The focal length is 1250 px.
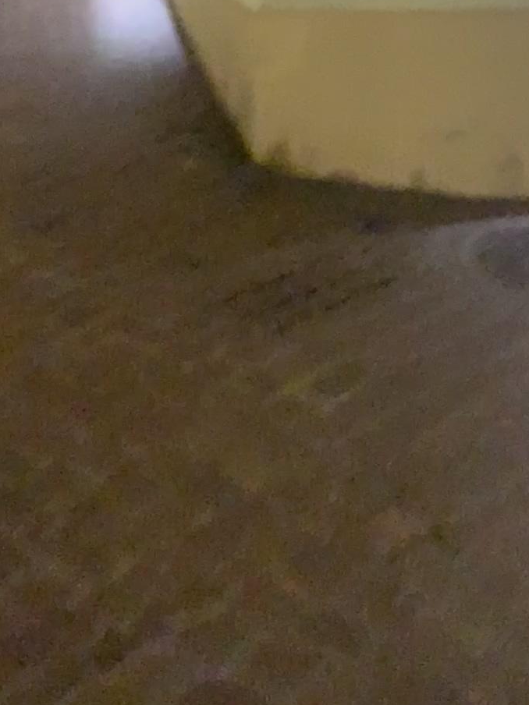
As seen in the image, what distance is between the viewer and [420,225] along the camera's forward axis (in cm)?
371

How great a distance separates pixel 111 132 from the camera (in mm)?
4321

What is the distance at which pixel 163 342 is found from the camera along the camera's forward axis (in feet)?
9.53

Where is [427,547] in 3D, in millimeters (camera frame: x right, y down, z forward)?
(283, 335, 2225)

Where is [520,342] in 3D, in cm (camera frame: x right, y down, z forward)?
(61, -2, 299)

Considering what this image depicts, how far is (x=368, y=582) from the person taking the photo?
6.99ft

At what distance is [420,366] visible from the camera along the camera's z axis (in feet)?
9.37

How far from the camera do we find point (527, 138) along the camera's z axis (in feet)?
13.1

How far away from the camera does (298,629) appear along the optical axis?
2.02 meters

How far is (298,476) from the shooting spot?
242cm

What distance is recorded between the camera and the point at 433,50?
12.8 ft

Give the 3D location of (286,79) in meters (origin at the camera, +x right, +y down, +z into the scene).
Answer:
(0.07, -0.87, 3.92)
